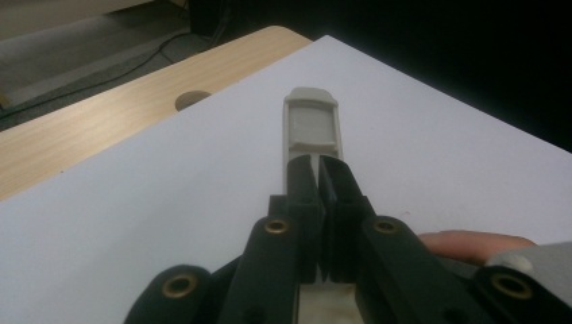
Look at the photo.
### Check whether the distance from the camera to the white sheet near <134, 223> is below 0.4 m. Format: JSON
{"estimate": true}

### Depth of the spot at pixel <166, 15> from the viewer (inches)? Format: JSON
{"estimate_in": 74.8}

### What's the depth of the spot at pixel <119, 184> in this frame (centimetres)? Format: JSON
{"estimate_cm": 24.4}

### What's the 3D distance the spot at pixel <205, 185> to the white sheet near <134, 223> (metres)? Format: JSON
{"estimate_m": 0.062}

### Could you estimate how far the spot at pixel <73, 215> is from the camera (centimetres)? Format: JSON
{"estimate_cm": 22.1}

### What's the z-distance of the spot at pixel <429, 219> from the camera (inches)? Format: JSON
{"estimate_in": 10.5}

